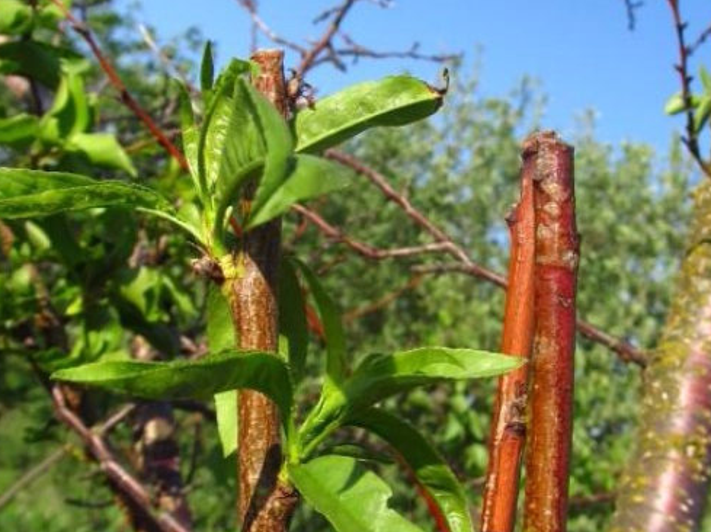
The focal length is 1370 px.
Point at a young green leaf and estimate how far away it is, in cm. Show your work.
Location: (189, 377)
Endpoints: (53, 377), (288, 377)
Apparent span = 288 - 53 = 235 px
Physical span ≈ 3.7 cm
Distance from the camera = focal length · physical span / apparent span = 1370 · 3.7 / 235 = 21.6 cm
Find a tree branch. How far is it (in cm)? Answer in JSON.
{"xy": [547, 381], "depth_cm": 26.6}
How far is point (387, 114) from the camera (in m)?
0.242
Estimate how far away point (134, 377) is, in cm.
20.8
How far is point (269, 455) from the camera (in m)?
0.247
